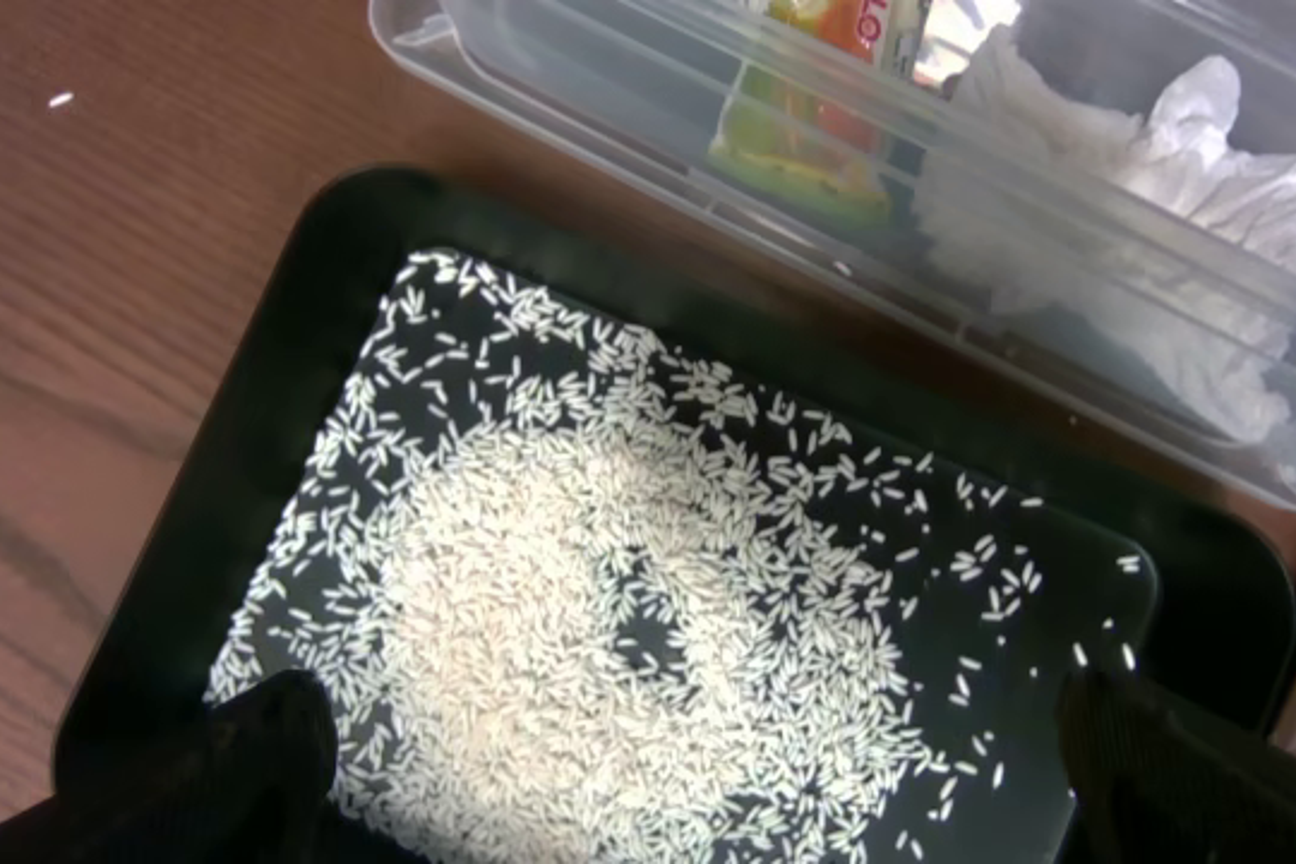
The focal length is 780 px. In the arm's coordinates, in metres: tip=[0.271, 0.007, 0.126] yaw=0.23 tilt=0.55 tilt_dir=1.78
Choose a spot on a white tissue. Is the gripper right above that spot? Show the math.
White tissue: at (1251, 195)
Where the gripper would land: (677, 590)
Error right in the image: about 0.148 m
Error up in the image: about 0.107 m
Image right, in the arm's axes = (cos(yaw), sin(yaw)) = (cos(0.23), sin(0.23)) = (0.974, 0.228)
Image up, in the arm's axes = (-sin(yaw), cos(yaw)) = (-0.228, 0.974)
Move = error right * image right + error up * image up = 0.148 * (0.974, 0.228) + 0.107 * (-0.228, 0.974) = (0.120, 0.138) m
New position = tip + move = (0.271, 0.007) + (0.120, 0.138) = (0.391, 0.145) m
Length of the move = sqrt(0.120^2 + 0.138^2) = 0.183 m
Lined up (within 0.02 m)? 0.183 >= 0.02, so no
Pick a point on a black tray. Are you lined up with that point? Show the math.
Black tray: at (387, 214)
Where the gripper would land: (677, 590)
Error right in the image: about -0.083 m
Error up in the image: about 0.105 m
Image right, in the arm's axes = (cos(yaw), sin(yaw)) = (cos(0.23), sin(0.23)) = (0.974, 0.228)
Image up, in the arm's axes = (-sin(yaw), cos(yaw)) = (-0.228, 0.974)
Move = error right * image right + error up * image up = -0.083 * (0.974, 0.228) + 0.105 * (-0.228, 0.974) = (-0.105, 0.083) m
New position = tip + move = (0.271, 0.007) + (-0.105, 0.083) = (0.166, 0.090) m
Length of the move = sqrt((-0.105)^2 + 0.083^2) = 0.134 m
Lined up (within 0.02 m)? 0.134 >= 0.02, so no
